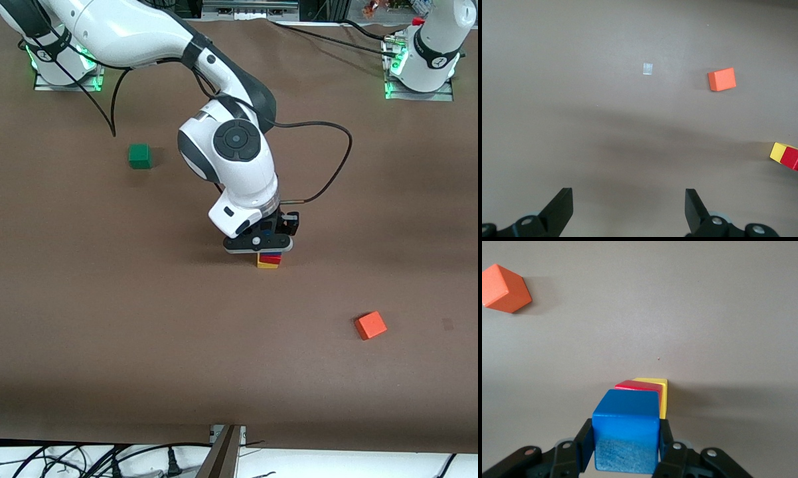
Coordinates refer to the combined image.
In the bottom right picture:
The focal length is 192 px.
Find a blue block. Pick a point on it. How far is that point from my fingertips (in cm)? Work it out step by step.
Where the fingertips would meet: at (628, 429), depth ≈ 16.4 cm
Blue block: at (626, 436), depth ≈ 14.1 cm
Forward = object depth − fingertip depth = 14.1 − 16.4 = -2.3 cm
Right of the fingertips ≈ 0.0 cm
Down from the fingertips ≈ -0.3 cm
Straight-line distance = √(forward² + right² + down²) = √((-2.3)² + 0.0² + (-0.3)²) = 2.3 cm
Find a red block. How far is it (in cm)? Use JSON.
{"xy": [639, 385], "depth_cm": 21.3}
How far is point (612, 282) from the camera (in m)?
0.301
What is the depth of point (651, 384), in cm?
22.8
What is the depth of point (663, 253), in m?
0.286
